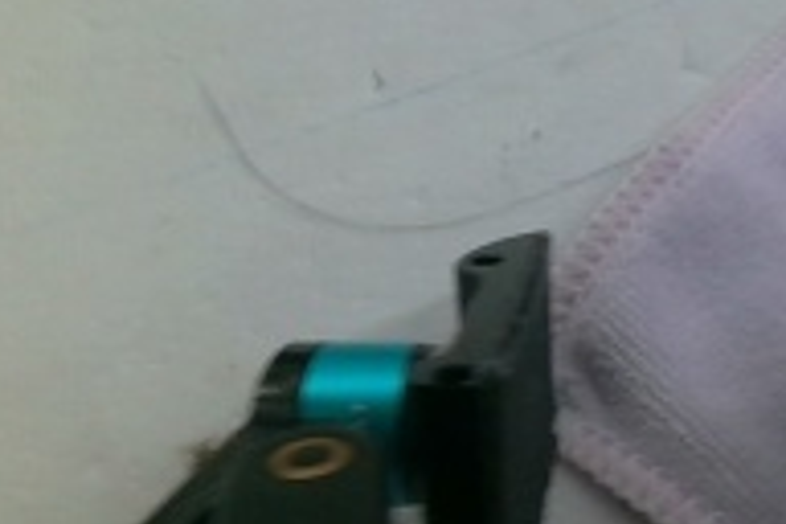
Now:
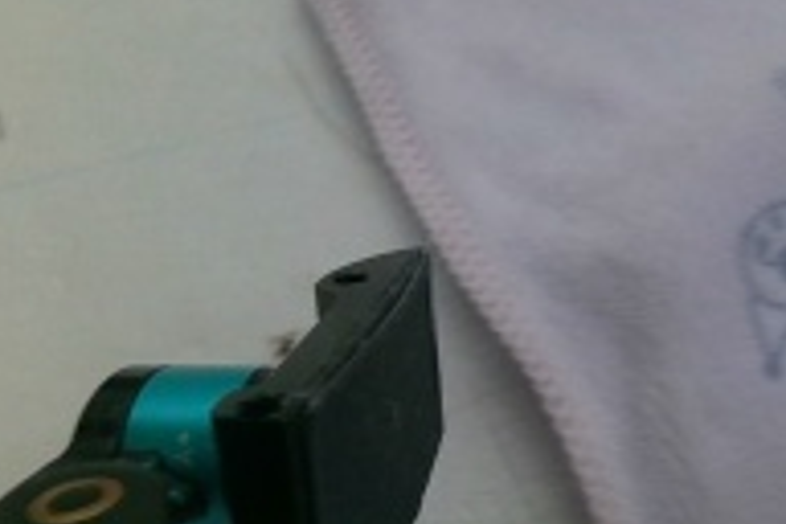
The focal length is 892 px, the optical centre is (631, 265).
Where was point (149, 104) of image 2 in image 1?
[44, 163]
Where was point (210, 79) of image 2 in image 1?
[116, 126]
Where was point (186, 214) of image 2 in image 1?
[86, 297]
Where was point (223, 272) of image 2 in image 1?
[128, 366]
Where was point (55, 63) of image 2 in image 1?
out of view
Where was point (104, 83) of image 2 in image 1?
out of view
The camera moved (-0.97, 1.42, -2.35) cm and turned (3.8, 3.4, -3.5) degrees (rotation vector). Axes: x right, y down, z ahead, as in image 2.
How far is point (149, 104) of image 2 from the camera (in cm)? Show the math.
In image 1: (44, 163)
Lens distortion: small
With the camera's turn undone = (44, 163) rotated by (-3.8, -3.4, 3.5) degrees = (-25, 181)
Disparity in x = -25 - 149 = -174 px
Pixels from centre = -25 - 631 = -656 px
Depth = (focal length * move right - pixels from centre * move ahead) / disparity = (892 * (-0.97) - (-656) * (-2.35)) / (-174) = (-865.24 - 1541.6) / (-174) = -2406.84 / (-174) = 13.8 cm
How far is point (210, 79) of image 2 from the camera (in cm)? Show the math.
In image 1: (116, 126)
Lens distortion: small
With the camera's turn undone = (116, 126) rotated by (-3.8, -3.4, 3.5) degrees = (56, 149)
Disparity in x = 56 - 210 = -154 px
Pixels from centre = 56 - 631 = -575 px
Depth = (focal length * move right - pixels from centre * move ahead) / disparity = (892 * (-0.97) - (-575) * (-2.35)) / (-154) = (-865.24 - 1351.25) / (-154) = -2216.49 / (-154) = 14.4 cm
